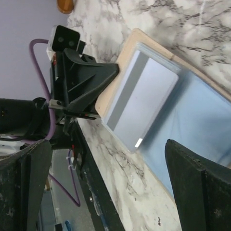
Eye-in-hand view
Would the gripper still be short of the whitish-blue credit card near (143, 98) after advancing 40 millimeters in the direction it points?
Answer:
Yep
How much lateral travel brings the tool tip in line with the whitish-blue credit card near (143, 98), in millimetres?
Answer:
Right: 31 millimeters
